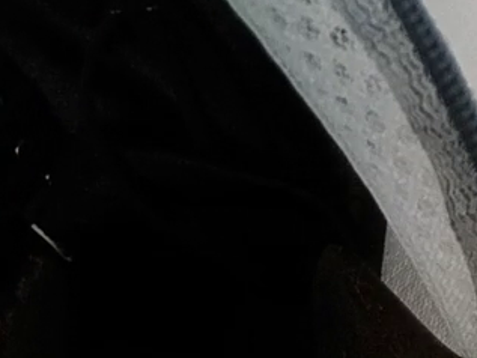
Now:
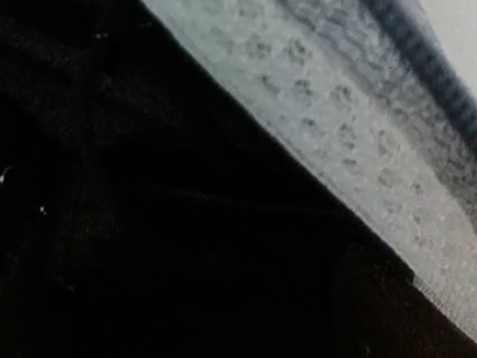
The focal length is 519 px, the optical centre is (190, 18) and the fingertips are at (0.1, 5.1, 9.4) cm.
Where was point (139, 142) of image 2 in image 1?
[137, 121]
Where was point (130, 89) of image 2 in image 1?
[132, 70]
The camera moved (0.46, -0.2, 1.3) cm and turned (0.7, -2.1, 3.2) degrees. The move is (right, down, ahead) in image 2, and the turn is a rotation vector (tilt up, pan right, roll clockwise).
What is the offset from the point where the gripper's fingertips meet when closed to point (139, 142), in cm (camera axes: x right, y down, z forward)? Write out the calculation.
Match in image 1: (137, 121)
Lens distortion: small
Corrected for the turn = (137, 121) rotated by (-0.7, 2.1, -3.2) degrees = (162, 130)
Shift in x = 162 − 139 = 23 px
Pixels from centre = 162 − 190 = -28 px
Depth = (focal length × move right − pixels from centre × move ahead) / shift = (519 × 0.46 − (-28) × 1.3) / 23 = (238.74 − (-36.4)) / 23 = 275.14 / 23 = 12.0 cm
Right of the camera = (x − centre x) × depth / focal length = (139 − 190) × 12.0 / 519 = -1.2 cm
Down from the camera = (y − centre y) × depth / focal length = (142 − 18) × 12.0 / 519 = 2.9 cm
Offset = (right, down, depth) − fingertips = (-1.2, 2.9, 12.0) − (0.1, 5.1, 9.4) = (-1.3, -2.2, 2.6) cm
Is that point where the fingertips would close? no
